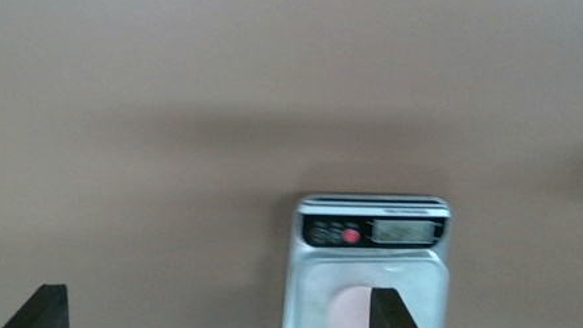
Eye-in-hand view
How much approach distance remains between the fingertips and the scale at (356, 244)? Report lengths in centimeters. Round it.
29 centimeters
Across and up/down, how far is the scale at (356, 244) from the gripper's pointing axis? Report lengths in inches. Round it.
right: 4 inches, then down: 4 inches
